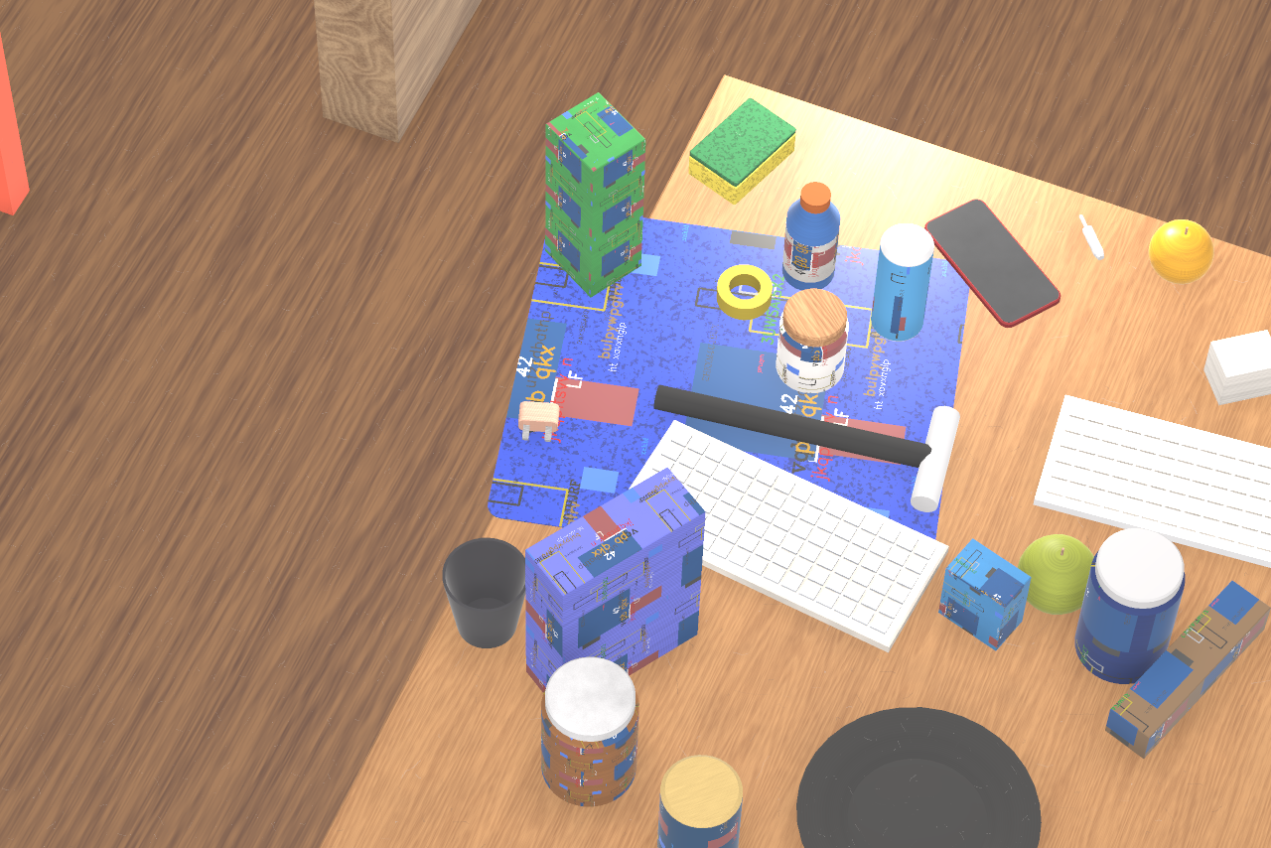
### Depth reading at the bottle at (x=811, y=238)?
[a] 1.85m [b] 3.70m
[b] 3.70m

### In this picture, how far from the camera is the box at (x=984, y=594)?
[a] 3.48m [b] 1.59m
[a] 3.48m

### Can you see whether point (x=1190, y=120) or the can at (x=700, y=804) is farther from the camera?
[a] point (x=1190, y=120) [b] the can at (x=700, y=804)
[a] point (x=1190, y=120)

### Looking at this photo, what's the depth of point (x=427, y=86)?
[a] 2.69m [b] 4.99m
[b] 4.99m

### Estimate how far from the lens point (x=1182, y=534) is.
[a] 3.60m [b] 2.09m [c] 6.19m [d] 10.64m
[a] 3.60m

